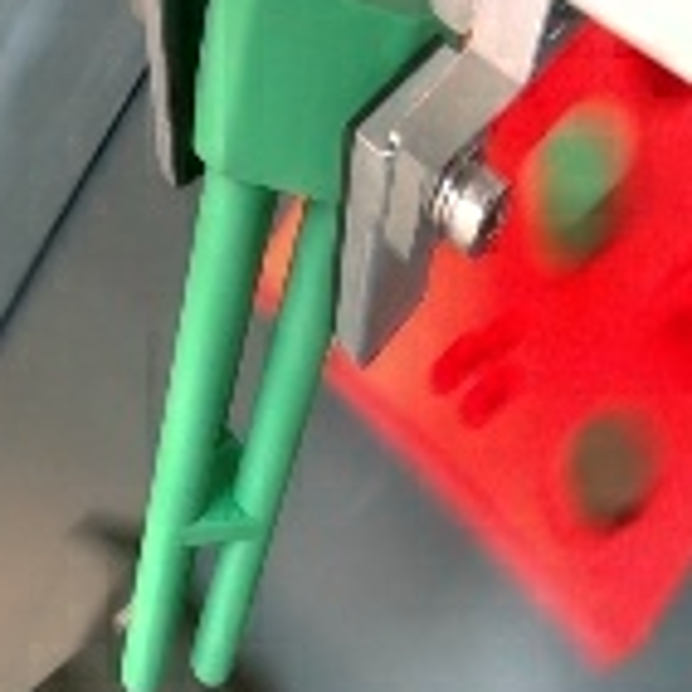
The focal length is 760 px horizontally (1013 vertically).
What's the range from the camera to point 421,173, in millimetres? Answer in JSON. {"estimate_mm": 99}
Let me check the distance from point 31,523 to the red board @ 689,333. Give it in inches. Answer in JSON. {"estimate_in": 15.5}
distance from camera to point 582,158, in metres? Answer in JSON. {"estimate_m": 0.332}
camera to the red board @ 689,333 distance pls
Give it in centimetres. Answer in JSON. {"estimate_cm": 33.8}
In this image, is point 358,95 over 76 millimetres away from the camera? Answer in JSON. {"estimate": true}
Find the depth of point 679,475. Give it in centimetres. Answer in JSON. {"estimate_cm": 34.7}
